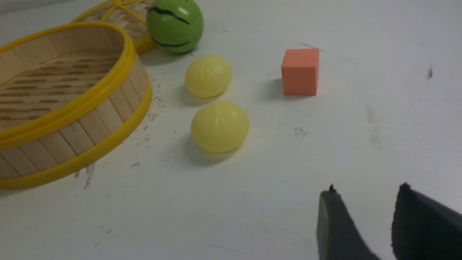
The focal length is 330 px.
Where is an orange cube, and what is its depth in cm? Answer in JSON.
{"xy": [300, 61], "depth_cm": 32.1}
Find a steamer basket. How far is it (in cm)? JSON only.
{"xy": [85, 125], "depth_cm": 30.7}
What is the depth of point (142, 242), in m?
0.25
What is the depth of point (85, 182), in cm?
31.3
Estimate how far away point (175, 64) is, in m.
0.44
